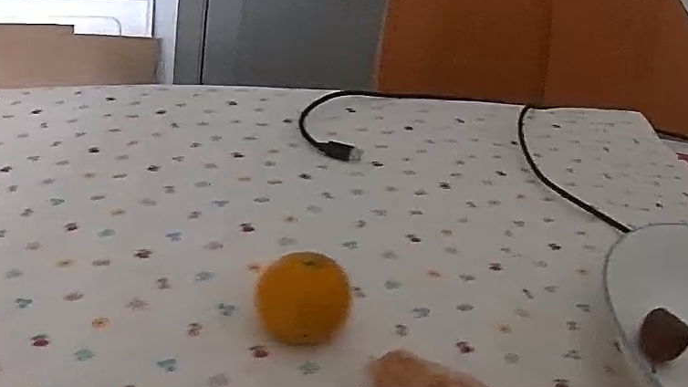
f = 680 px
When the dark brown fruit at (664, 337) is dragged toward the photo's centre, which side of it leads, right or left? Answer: left
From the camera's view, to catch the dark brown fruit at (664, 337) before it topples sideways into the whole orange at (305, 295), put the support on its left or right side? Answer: left
